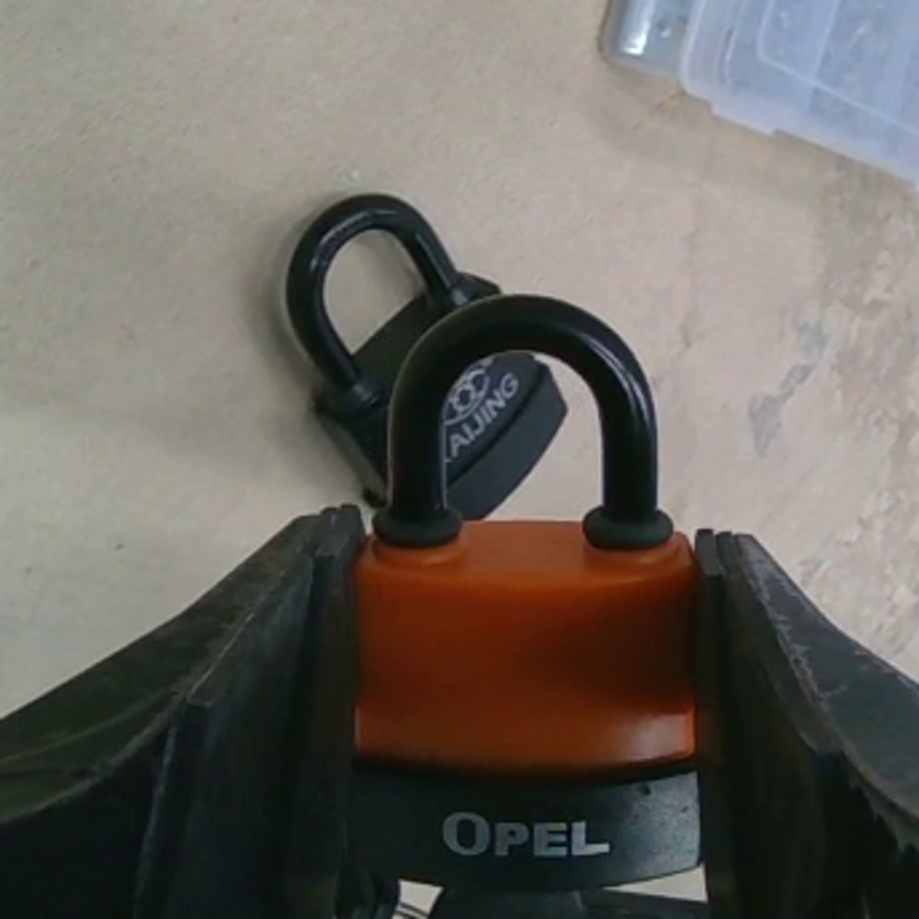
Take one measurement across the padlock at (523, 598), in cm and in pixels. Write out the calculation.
Physical size ≈ 7.2 cm
Edge pixels: (523, 297), (523, 890)
Size in pixels = 890 − 297 = 593 px
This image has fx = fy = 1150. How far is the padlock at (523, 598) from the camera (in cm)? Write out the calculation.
Depth = focal length × physical size / size in pixels = 1150 × 7.2 / 593 = 14.0 cm
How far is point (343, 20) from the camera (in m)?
0.248
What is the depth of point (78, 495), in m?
0.237
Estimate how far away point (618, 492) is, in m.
0.138
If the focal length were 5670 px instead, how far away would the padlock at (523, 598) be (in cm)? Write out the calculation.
Depth = focal length × physical size / size in pixels = 5670 × 7.2 / 593 = 68.8 cm
